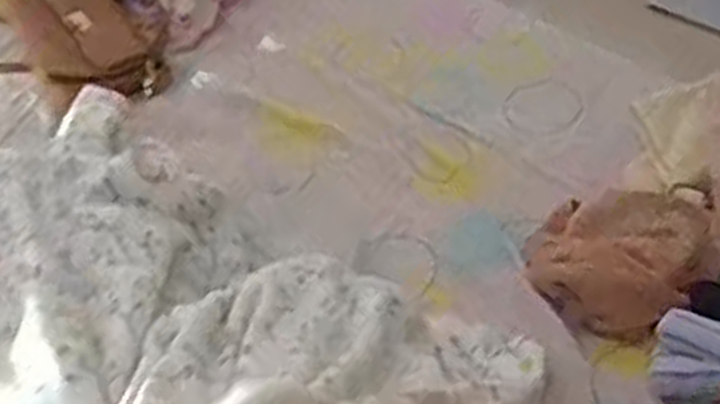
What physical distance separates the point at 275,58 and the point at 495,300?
547 mm

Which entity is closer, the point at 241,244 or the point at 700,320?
the point at 700,320

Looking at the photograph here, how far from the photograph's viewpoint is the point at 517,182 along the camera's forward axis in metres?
1.499

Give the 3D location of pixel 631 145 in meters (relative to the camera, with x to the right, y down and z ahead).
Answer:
(0.395, -0.083, 1.464)

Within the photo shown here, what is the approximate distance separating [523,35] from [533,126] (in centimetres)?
31.1

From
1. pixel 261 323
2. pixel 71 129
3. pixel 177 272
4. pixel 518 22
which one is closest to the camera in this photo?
pixel 261 323

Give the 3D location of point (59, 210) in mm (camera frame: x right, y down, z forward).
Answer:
(-353, 12, 1262)

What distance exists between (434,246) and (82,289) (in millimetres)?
438

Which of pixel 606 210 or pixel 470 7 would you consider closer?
pixel 606 210

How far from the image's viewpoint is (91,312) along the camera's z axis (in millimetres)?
1121

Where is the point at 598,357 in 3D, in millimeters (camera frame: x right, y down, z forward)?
(295, 192, 1230)

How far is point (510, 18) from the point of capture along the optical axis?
1.789m

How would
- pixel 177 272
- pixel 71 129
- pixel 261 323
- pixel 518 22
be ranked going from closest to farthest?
pixel 261 323 → pixel 177 272 → pixel 71 129 → pixel 518 22

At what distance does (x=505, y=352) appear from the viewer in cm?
117.4

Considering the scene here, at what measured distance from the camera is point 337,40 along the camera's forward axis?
1.644 meters

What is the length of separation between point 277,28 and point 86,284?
730mm

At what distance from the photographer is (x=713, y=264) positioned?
4.136 ft

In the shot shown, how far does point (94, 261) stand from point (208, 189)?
0.203m

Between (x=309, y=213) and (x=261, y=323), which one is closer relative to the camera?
(x=261, y=323)

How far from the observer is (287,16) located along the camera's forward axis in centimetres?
179.3

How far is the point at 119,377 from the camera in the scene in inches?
41.41

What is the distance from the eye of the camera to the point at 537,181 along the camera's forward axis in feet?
4.882

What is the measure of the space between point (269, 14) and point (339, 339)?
842mm
